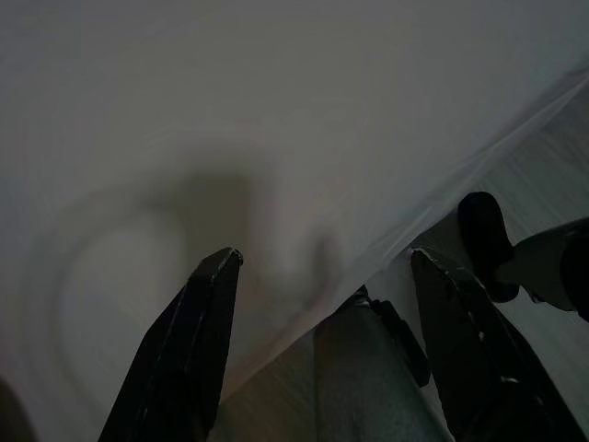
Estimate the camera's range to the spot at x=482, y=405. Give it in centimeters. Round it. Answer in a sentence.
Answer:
The depth of the spot at x=482, y=405 is 7 cm.
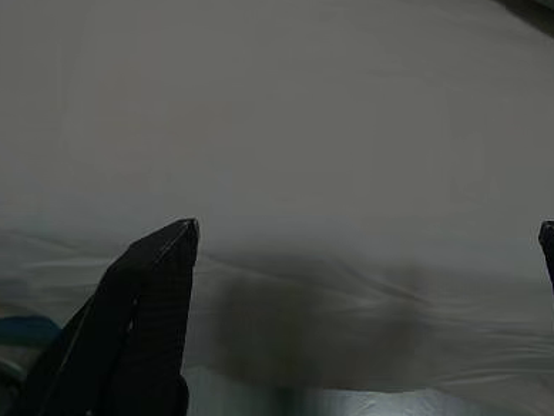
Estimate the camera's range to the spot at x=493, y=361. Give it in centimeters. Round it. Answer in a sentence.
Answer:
The depth of the spot at x=493, y=361 is 36 cm.
